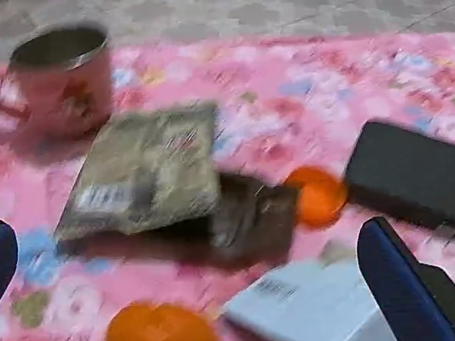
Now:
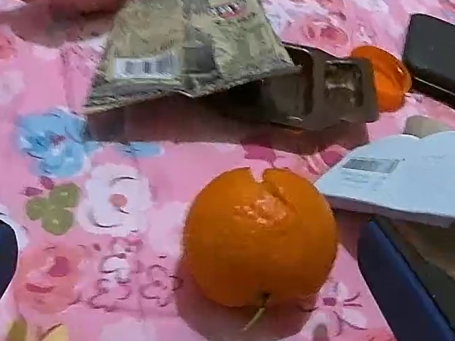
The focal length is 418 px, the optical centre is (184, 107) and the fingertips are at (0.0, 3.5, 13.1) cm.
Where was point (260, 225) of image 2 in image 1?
out of view
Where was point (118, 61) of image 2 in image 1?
[85, 191]
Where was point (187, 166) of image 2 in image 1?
[130, 282]
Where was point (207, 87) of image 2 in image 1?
[142, 225]
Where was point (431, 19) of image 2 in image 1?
[384, 125]
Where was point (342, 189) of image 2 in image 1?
[246, 309]
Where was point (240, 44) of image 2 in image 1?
[181, 178]
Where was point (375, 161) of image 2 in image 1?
[278, 286]
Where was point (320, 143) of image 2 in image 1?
[247, 261]
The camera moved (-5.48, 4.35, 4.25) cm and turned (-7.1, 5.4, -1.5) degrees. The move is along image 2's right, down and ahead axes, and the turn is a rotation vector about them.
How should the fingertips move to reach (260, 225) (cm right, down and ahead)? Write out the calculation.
In image 1: out of view, so can't triangulate
Depth ~ 11.7 cm
Right of the camera = (x - centre x) * depth / focal length = (260 - 184) * 11.7 / 418 = 2.1 cm
Down from the camera = (y - centre y) * depth / focal length = (225 - 107) * 11.7 / 418 = 3.3 cm
Offset = (right, down, depth) - fingertips = (2.1, 3.3, 11.7) - (0.0, 3.5, 13.1) = (2.1, -0.2, -1.4) cm
Would closing now pinch that exact spot? maybe
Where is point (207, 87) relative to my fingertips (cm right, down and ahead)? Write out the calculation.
In image 1: (142, 225)
Lens distortion: small
Corrected for the turn = (142, 225) rotated by (7.1, -5.4, 1.5) degrees = (101, 170)
Parallax in x = 101 - 207 = -106 px
Pixels from centre = 101 - 184 = -83 px
Depth = (focal length * move right - pixels from centre * move ahead) / parallax = (418 * (-5.48) - (-83) * 4.25) / (-106) = (-2290.64 - (-352.75)) / (-106) = -1937.89 / (-106) = 18.3 cm
Right of the camera = (x - centre x) * depth / focal length = (207 - 184) * 18.3 / 418 = 1.0 cm
Down from the camera = (y - centre y) * depth / focal length = (87 - 107) * 18.3 / 418 = -0.9 cm
Offset = (right, down, depth) - fingertips = (1.0, -0.9, 18.3) - (0.0, 3.5, 13.1) = (1.0, -4.4, 5.2) cm
Would closing now pinch that exact spot? no
